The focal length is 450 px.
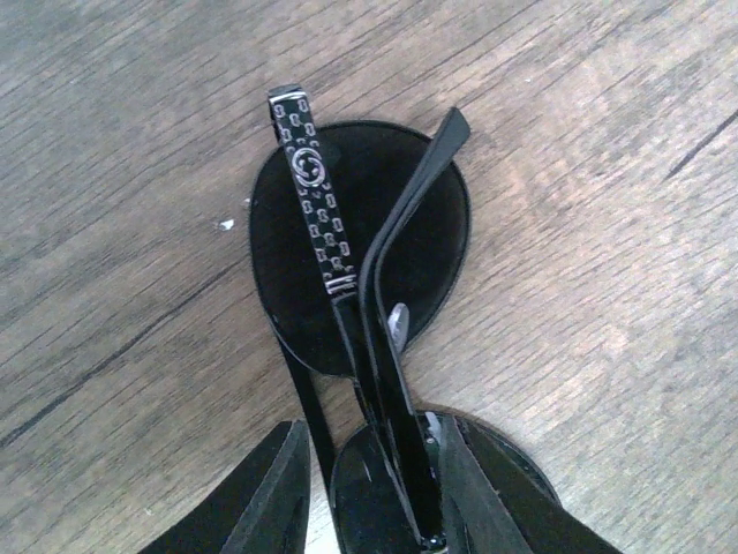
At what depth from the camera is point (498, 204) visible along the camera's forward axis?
120 millimetres

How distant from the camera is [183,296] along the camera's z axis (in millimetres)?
114

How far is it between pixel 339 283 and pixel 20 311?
8.3cm

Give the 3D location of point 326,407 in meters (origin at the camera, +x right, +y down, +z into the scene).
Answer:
(-0.012, 0.033, 0.117)

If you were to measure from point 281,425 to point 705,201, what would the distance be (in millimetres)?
126

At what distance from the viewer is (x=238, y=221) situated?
115mm

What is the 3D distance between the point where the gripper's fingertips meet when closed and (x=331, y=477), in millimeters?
29

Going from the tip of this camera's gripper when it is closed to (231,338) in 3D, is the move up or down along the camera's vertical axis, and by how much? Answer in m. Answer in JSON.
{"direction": "up", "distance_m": 0.020}

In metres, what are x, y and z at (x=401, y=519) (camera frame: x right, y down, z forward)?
(0.007, 0.062, 0.116)

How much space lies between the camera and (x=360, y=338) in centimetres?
9.8

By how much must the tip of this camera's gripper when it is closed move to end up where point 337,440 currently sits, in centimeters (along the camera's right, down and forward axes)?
(-1.0, 0.7, 2.2)

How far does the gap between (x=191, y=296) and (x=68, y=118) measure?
0.05 metres

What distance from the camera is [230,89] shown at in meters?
0.12

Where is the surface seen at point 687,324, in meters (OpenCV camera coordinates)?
(0.087, 0.012, 0.124)

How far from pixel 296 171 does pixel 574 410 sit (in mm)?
95

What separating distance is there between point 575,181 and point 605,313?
37 mm

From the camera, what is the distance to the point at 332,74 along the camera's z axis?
0.384 ft

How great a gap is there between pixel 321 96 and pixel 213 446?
0.09 metres

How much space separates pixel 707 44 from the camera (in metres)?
0.12

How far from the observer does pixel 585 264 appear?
0.399 ft

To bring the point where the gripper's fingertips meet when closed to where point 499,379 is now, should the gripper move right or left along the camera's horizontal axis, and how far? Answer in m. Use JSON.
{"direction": "right", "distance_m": 0.033}

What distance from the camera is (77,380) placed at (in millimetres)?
113
